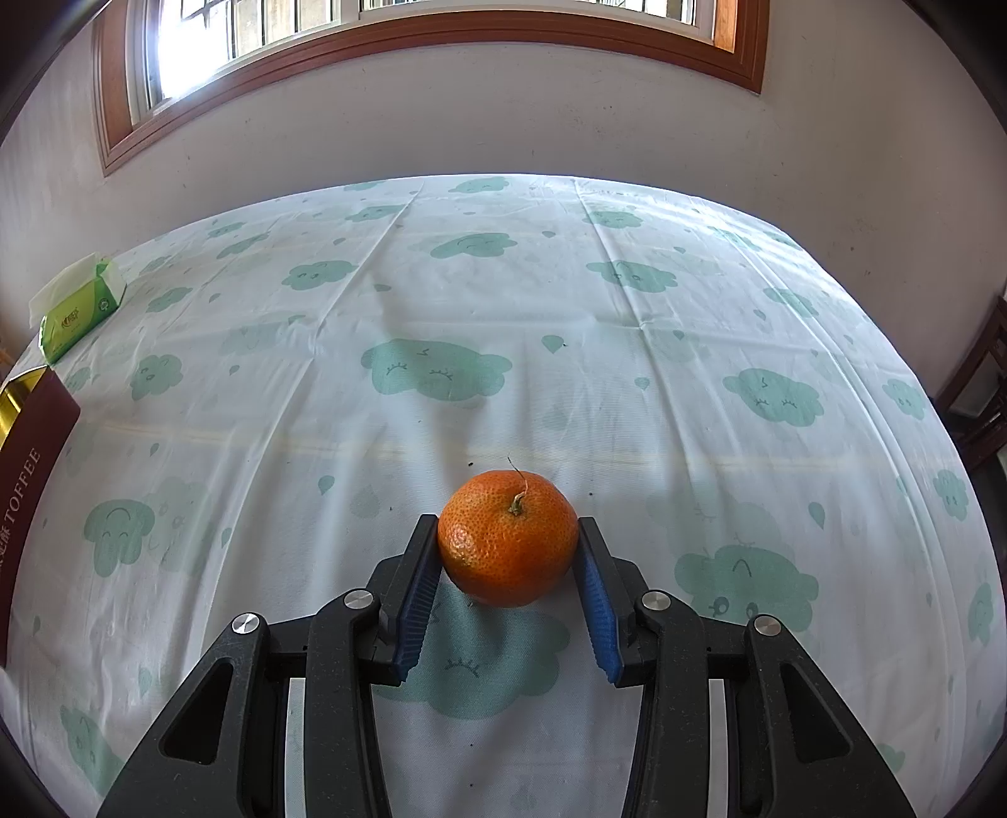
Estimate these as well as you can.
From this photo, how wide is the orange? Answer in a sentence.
From the image, the width of the orange is estimated at 1.5 inches.
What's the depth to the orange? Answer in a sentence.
From where the picture was taken, the orange is about 3.9 inches away.
